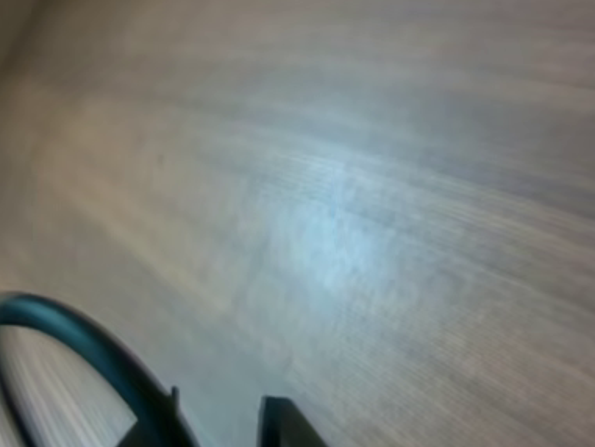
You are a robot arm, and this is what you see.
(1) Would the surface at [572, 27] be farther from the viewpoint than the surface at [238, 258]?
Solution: No.
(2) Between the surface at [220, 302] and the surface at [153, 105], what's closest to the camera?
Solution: Between the surface at [220, 302] and the surface at [153, 105], the lens is nearest to the surface at [220, 302].
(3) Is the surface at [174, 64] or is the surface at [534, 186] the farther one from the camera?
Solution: Of the surface at [174, 64] and the surface at [534, 186], the camera is farther from the surface at [174, 64].
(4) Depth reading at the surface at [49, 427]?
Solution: The camera is separated from the surface at [49, 427] by 41.1 cm.
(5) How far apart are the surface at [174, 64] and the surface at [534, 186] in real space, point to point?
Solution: From the surface at [174, 64] to the surface at [534, 186] it is 35.3 cm.
